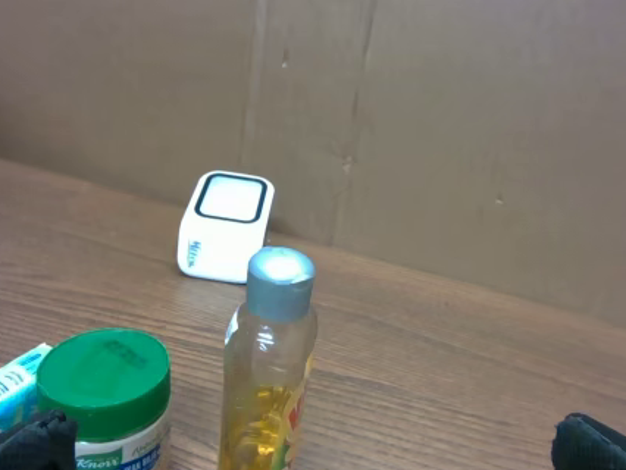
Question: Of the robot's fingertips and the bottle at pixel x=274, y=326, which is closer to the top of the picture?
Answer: the bottle at pixel x=274, y=326

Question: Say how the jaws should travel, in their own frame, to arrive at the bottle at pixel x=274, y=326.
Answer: left: 0.024m, down: 0.046m, forward: 0.113m

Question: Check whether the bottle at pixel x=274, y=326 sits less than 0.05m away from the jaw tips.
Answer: no

